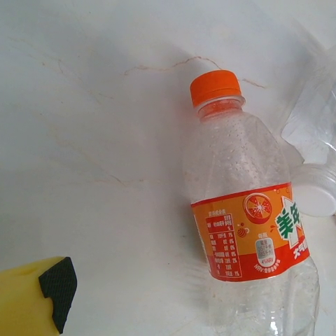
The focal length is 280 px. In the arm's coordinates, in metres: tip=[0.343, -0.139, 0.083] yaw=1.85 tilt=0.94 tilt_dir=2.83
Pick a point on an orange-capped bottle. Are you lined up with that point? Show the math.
Orange-capped bottle: pixel (244, 211)
Spot straight below the gripper: (134, 262)
Offset right in the image: about 0.032 m
Offset up in the image: about 0.024 m
Image right, in the arm's axes = (cos(yaw), sin(yaw)) = (cos(1.85), sin(1.85)) = (-0.276, 0.961)
Image up, in the arm's axes = (-sin(yaw), cos(yaw)) = (-0.961, -0.276)
Move = offset right * image right + offset up * image up = 0.032 * (-0.276, 0.961) + 0.024 * (-0.961, -0.276) = (-0.032, 0.024) m
New position = tip + move = (0.343, -0.139) + (-0.032, 0.024) = (0.311, -0.115) m
Distance to move = sqrt((-0.032)^2 + 0.024^2) = 0.040 m
Lined up (within 0.02 m)? 0.040 >= 0.02, so no
